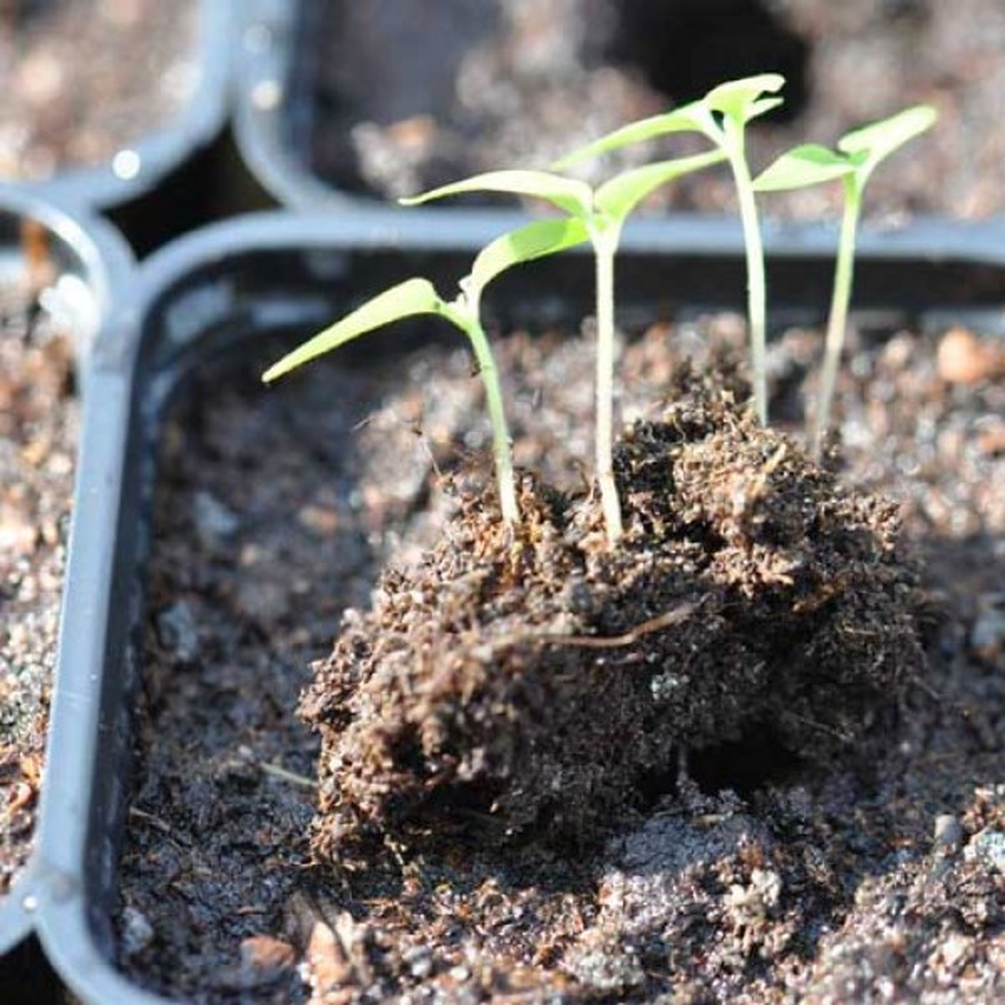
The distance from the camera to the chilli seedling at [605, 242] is 223mm.
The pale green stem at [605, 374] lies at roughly 230mm from the camera.
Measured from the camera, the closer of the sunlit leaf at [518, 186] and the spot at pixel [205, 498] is the sunlit leaf at [518, 186].
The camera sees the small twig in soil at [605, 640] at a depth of 225mm.
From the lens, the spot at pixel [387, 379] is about 288mm away.
